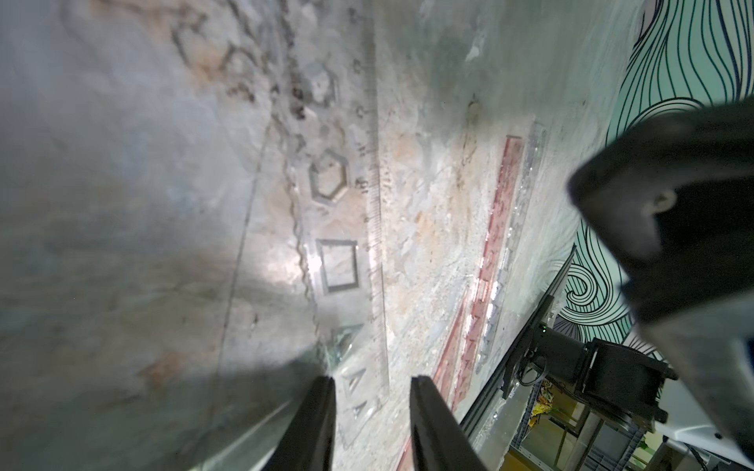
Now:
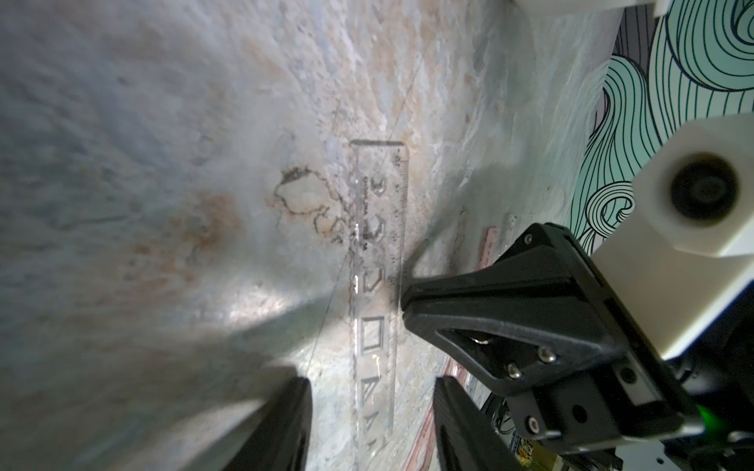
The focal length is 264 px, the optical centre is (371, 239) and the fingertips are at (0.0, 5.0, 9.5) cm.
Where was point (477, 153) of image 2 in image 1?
[492, 10]
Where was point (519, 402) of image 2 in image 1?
[555, 350]
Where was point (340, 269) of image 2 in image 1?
[260, 151]
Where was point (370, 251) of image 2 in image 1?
[315, 128]
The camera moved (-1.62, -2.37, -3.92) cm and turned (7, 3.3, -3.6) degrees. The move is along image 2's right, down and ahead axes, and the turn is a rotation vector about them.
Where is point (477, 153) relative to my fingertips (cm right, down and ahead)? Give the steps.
Same point in image 1: (492, 10)
Lens distortion: small
Corrected for the turn = (492, 10) rotated by (-7, -3.3, 3.6) degrees = (476, 72)
Disparity in y = 72 - 153 = -81 px
Pixels from centre = 72 - 239 = -167 px
Depth = (focal length * move down - pixels from centre * move ahead) / disparity = (264 * (-2.37) - (-167) * (-3.92)) / (-81) = (-625.68 - 654.64) / (-81) = -1280.32 / (-81) = 15.8 cm
Right of the camera ≈ 6.4 cm
Down from the camera ≈ -4.9 cm
From the fingertips = (right, down, depth) - fingertips = (6.4, -4.9, 15.8) - (0.0, 5.0, 9.5) = (6.4, -9.9, 6.3) cm
Between the fingers? no
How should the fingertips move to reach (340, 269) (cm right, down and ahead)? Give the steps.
Same point in image 1: (260, 151)
Lens distortion: small
Corrected for the turn = (260, 151) rotated by (-7, -3.3, 3.6) degrees = (251, 177)
Disparity in y = 177 - 269 = -92 px
Pixels from centre = 177 - 239 = -62 px
Depth = (focal length * move down - pixels from centre * move ahead) / disparity = (264 * (-2.37) - (-62) * (-3.92)) / (-92) = (-625.68 - 243.04) / (-92) = -868.72 / (-92) = 9.4 cm
Right of the camera = (x - centre x) * depth / focal length = (340 - 371) * 9.4 / 264 = -1.1 cm
Down from the camera = (y - centre y) * depth / focal length = (269 - 239) * 9.4 / 264 = 1.1 cm
From the fingertips = (right, down, depth) - fingertips = (-1.1, 1.1, 9.4) - (0.0, 5.0, 9.5) = (-1.1, -3.9, -0.1) cm
Between the fingers? no
